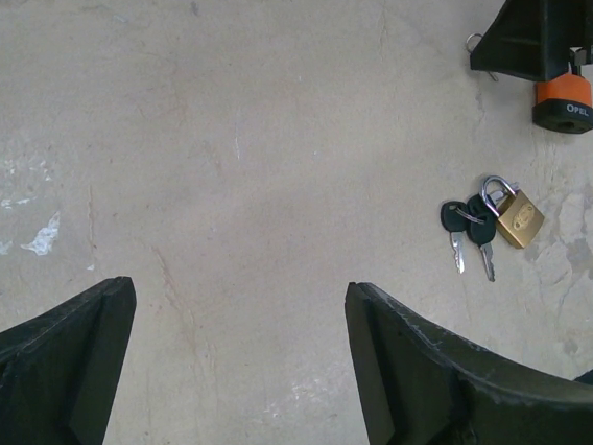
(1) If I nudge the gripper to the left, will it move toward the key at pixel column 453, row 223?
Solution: Nope.
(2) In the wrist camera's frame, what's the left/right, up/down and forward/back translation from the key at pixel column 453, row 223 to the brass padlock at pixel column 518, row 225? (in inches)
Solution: 2.0 in to the right / 0.1 in down / 0.1 in forward.
